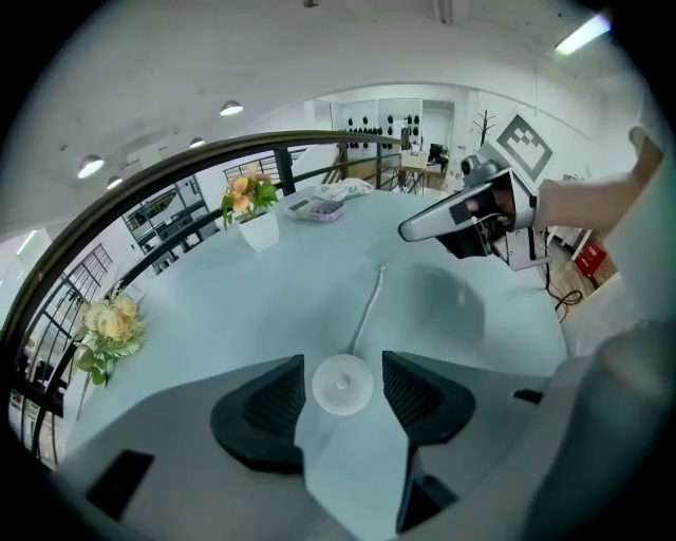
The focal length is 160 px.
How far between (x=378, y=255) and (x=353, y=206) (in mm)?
239

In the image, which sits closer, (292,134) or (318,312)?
(318,312)

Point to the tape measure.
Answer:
(342, 386)

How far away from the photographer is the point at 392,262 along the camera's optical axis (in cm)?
24.3

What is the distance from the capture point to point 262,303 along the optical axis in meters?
0.200

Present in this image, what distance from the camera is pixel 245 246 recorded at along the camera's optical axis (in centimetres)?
31.5

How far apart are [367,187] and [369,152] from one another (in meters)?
4.302

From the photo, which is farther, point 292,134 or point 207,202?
point 207,202

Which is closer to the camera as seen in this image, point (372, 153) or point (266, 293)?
point (266, 293)

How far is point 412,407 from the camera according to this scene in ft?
0.198

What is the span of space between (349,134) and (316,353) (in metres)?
1.306

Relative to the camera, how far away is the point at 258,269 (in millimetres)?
252

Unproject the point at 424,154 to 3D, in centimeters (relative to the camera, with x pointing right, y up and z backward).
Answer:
(73.8, 106.2, -113.3)

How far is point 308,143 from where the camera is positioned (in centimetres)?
69.0

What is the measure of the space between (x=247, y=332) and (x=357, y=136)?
1.413 meters

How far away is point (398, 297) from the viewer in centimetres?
19.3

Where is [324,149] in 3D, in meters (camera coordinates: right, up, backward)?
(-0.347, 2.640, -2.876)

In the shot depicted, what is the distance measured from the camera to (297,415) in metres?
0.070
